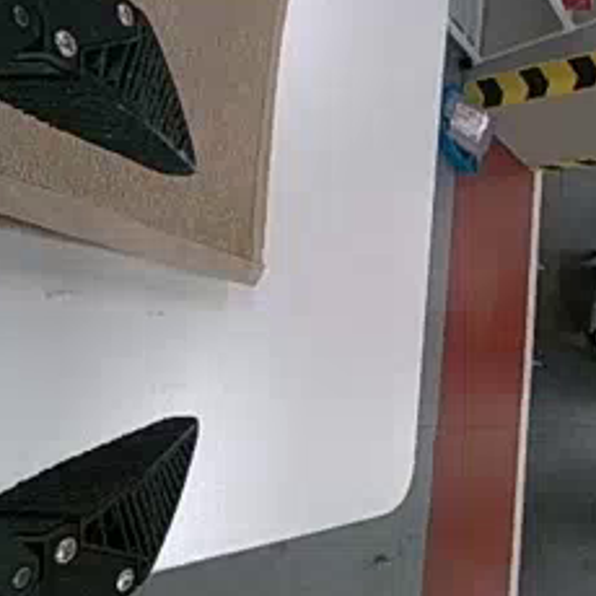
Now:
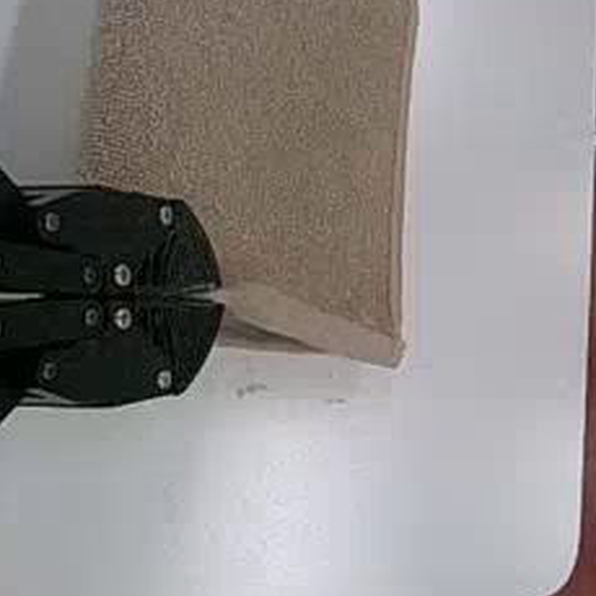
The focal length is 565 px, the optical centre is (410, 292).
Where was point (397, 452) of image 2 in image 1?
[223, 368]
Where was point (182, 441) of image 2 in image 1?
out of view
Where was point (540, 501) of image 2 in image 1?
[375, 429]
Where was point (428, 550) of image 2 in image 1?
[255, 463]
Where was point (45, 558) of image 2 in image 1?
out of view
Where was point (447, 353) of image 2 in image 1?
[279, 283]
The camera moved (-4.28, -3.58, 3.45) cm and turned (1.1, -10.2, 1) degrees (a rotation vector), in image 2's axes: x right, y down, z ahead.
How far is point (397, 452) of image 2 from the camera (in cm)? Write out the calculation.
Match in image 1: (223, 368)
Lens distortion: small
Corrected for the turn = (223, 368) rotated by (-1.1, 10.2, -1) degrees = (330, 378)
Disparity in y = 378 - 452 = -74 px
Pixels from centre = 378 - 292 = 86 px
Depth = (focal length * move down - pixels from centre * move ahead) / disparity = (565 * (-3.58) - 86 * 3.45) / (-74) = (-2022.7 - 296.7) / (-74) = -2319.4 / (-74) = 31.3 cm
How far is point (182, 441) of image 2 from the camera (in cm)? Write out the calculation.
Match in image 1: out of view, so can't triangulate
Depth by eye ≈ 22.8 cm
